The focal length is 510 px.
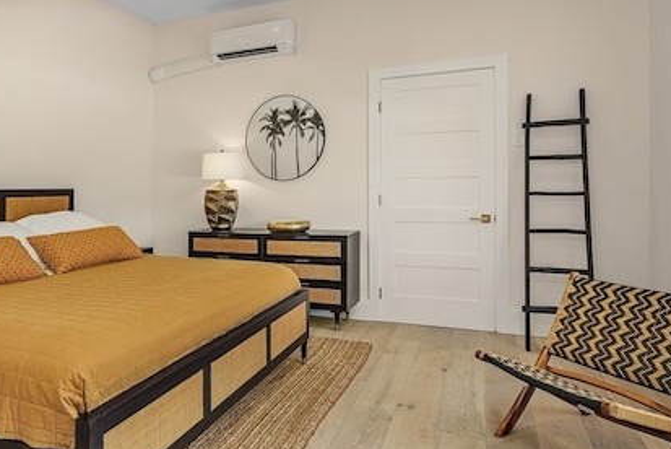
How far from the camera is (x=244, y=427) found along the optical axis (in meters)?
2.37

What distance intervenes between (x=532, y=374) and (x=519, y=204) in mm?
2076

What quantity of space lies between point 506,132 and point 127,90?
3.31m

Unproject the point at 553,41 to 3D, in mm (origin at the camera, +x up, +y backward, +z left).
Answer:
(1355, -3908, -1574)

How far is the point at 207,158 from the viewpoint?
4.39m

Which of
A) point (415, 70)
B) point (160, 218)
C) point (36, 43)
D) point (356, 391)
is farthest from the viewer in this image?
point (160, 218)

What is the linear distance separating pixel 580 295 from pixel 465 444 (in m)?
0.90

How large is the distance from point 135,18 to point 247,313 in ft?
11.5

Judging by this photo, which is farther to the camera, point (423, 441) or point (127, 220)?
point (127, 220)

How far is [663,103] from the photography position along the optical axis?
3.48m

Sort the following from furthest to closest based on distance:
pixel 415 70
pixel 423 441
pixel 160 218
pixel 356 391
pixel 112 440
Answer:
pixel 160 218 → pixel 415 70 → pixel 356 391 → pixel 423 441 → pixel 112 440

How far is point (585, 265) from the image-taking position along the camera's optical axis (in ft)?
13.0

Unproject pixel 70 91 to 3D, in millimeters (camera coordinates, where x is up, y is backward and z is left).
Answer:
(1077, -3814, 2156)

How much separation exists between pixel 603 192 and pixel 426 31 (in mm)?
1769

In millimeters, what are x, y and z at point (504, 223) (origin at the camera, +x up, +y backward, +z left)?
(20, -4058, -1247)

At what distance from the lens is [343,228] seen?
14.6 ft

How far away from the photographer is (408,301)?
14.3ft

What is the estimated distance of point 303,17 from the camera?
14.4 ft

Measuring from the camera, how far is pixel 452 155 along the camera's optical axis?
4.15 meters

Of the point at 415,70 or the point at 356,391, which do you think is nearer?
the point at 356,391

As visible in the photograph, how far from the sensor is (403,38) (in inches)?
165

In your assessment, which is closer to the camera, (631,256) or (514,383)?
(514,383)

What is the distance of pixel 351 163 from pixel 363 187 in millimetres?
231
